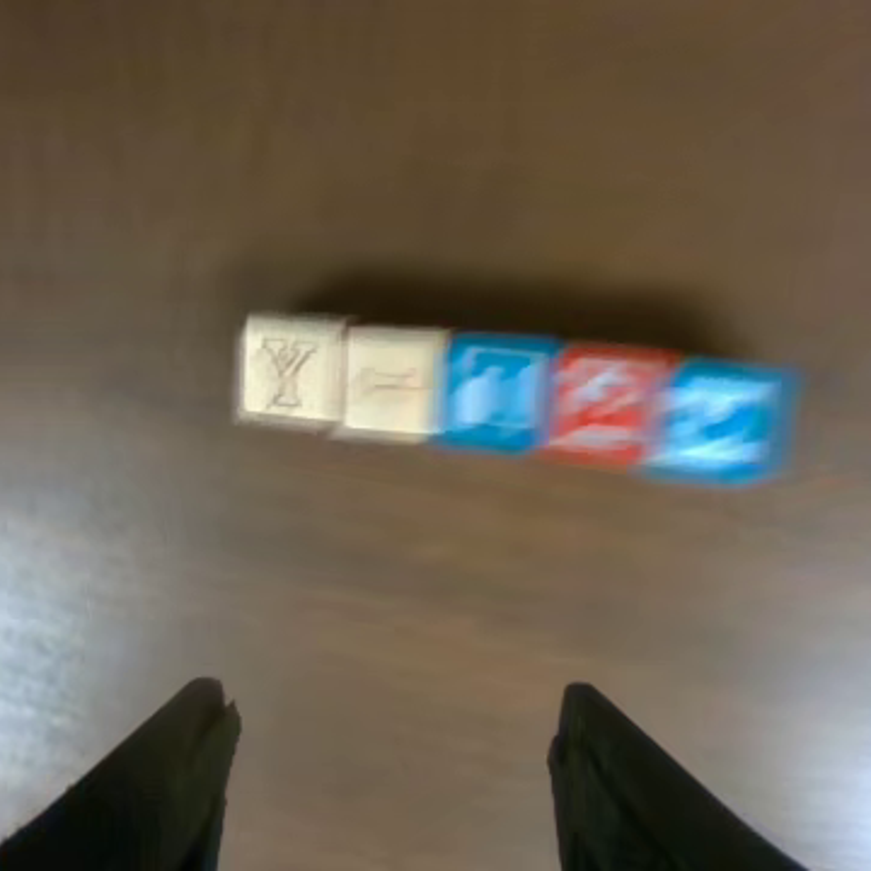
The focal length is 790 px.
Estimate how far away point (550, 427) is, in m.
0.223
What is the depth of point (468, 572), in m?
0.268
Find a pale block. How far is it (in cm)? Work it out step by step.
Location: (390, 352)
Edge pixels: (389, 439), (397, 331)
Apparent size = sqrt((397 - 389)^2 + (439 - 331)^2) = 108 px
True size: about 3.2 cm
Distance = focal length * true size / apparent size = 790 * 3.2 / 108 = 23.4 cm
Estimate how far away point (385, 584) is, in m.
0.275
